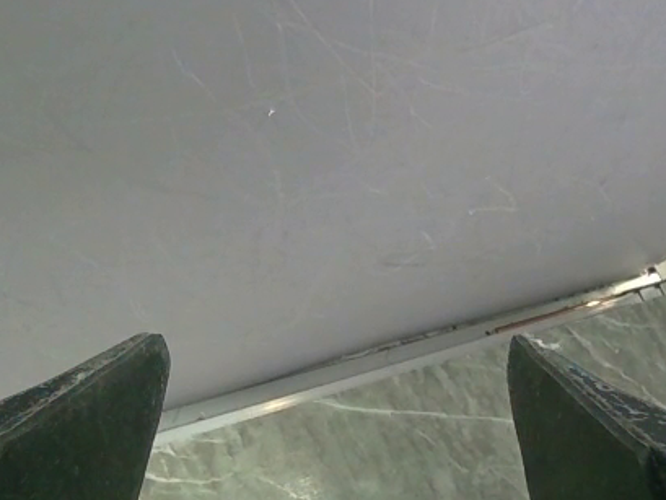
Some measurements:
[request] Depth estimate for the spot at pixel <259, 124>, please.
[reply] Roughly 0.185 m
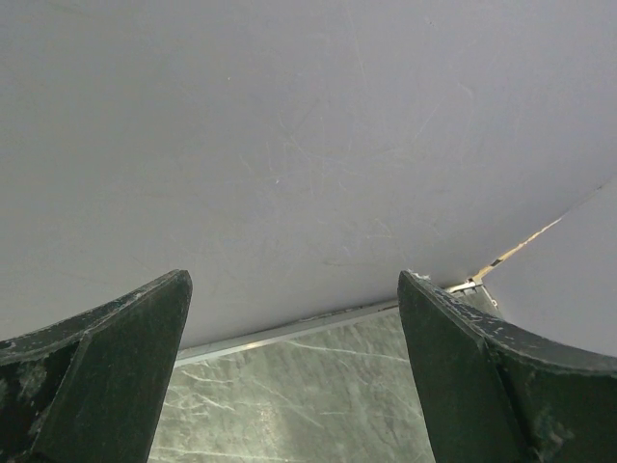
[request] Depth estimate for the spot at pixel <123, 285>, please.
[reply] Roughly 0.279 m
